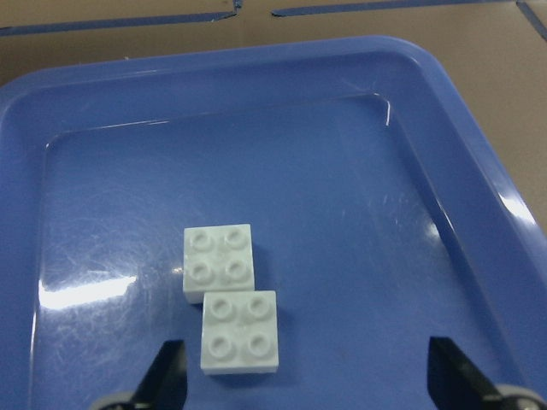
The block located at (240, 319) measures 0.031 meters across.
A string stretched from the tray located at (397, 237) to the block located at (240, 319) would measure 0.099 meters.
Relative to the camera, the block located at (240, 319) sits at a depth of 0.172 meters.
